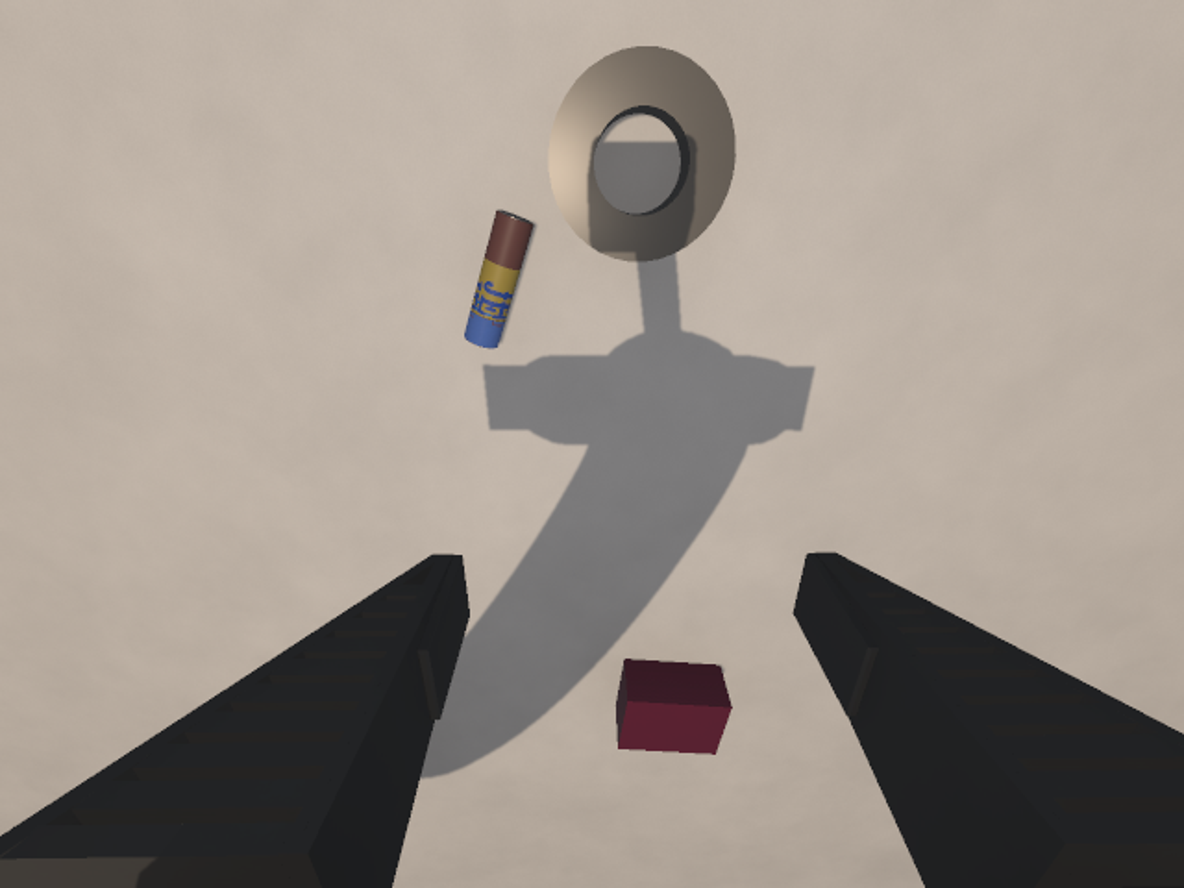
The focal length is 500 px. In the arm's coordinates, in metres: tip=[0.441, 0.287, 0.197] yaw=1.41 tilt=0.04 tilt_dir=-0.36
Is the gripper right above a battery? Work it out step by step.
Battery: at (498, 278)
Spot straight below the gripper: (609, 373)
Offset right in the image ≈ -0.044 m
Offset up in the image ≈ 0.042 m
Image right, in the arm's axes = (cos(yaw), sin(yaw)) = (cos(1.41), sin(1.41)) = (0.160, 0.987)
Image up, in the arm's axes = (-sin(yaw), cos(yaw)) = (-0.987, 0.160)
Move = offset right × image right + offset up × image up = -0.044 × (0.160, 0.987) + 0.042 × (-0.987, 0.160) = (-0.048, -0.037) m
New position = tip + move = (0.441, 0.287) + (-0.048, -0.037) = (0.393, 0.250) m
Length of the move = √((-0.048)² + (-0.037)²) = 0.061 m
Lined up (within 0.02 m)? 0.061 ≥ 0.02, so no
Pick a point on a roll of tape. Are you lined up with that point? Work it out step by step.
Roll of tape: at (692, 128)
Spot straight below the gripper: (609, 373)
Offset right in the image ≈ 0.023 m
Offset up in the image ≈ 0.090 m
Image right, in the arm's axes = (cos(yaw), sin(yaw)) = (cos(1.41), sin(1.41)) = (0.160, 0.987)
Image up, in the arm's axes = (-sin(yaw), cos(yaw)) = (-0.987, 0.160)
Move = offset right × image right + offset up × image up = 0.023 × (0.160, 0.987) + 0.090 × (-0.987, 0.160) = (-0.085, 0.037) m
New position = tip + move = (0.441, 0.287) + (-0.085, 0.037) = (0.356, 0.324) m
Length of the move = √((-0.085)² + 0.037²) = 0.093 m
Lined up (within 0.02 m)? 0.093 ≥ 0.02, so no
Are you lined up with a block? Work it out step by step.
Block: at (672, 707)
Spot straight below the gripper: (609, 373)
Offset right in the image ≈ 0.038 m
Offset up in the image ≈ -0.186 m
Image right, in the arm's axes = (cos(yaw), sin(yaw)) = (cos(1.41), sin(1.41)) = (0.160, 0.987)
Image up, in the arm's axes = (-sin(yaw), cos(yaw)) = (-0.987, 0.160)
Move = offset right × image right + offset up × image up = 0.038 × (0.160, 0.987) + (-0.186) × (-0.987, 0.160) = (0.190, 0.008) m
New position = tip + move = (0.441, 0.287) + (0.190, 0.008) = (0.631, 0.295) m
Length of the move = √(0.190² + 0.008²) = 0.190 m
Lined up (within 0.02 m)? 0.190 ≥ 0.02, so no
